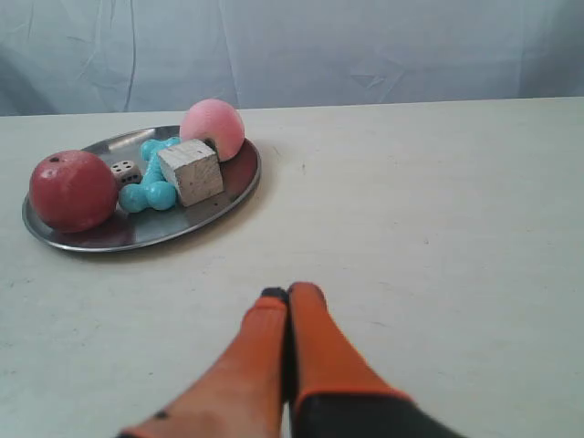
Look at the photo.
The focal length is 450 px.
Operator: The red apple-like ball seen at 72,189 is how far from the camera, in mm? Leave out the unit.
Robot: 431
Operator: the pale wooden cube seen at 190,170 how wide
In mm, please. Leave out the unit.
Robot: 59
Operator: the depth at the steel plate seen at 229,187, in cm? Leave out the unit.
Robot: 51.1
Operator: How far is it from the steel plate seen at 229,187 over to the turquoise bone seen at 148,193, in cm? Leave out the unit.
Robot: 8.8
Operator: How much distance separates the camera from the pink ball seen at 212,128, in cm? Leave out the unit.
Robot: 52.5
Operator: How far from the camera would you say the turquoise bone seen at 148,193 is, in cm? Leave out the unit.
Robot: 47.7
